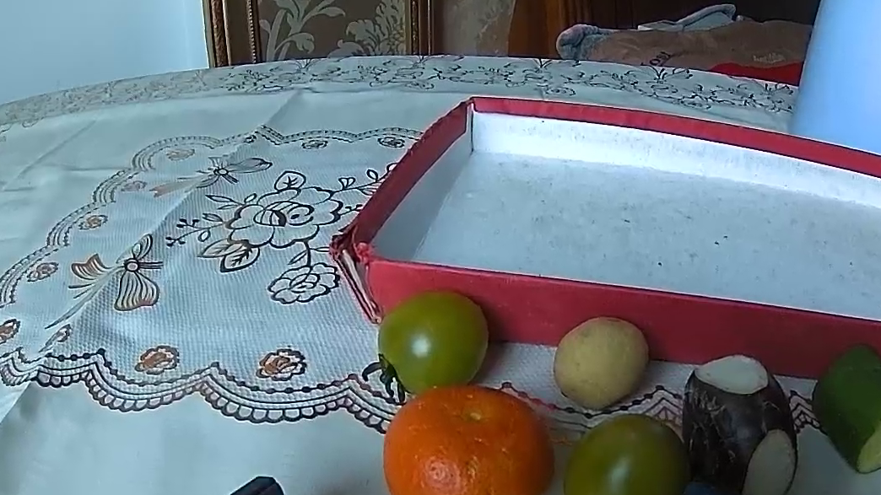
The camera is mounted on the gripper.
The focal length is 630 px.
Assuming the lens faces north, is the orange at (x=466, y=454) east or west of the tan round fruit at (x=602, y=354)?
west
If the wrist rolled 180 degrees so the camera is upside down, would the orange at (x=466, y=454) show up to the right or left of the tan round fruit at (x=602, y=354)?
right
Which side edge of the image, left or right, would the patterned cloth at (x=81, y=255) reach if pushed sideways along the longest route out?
right
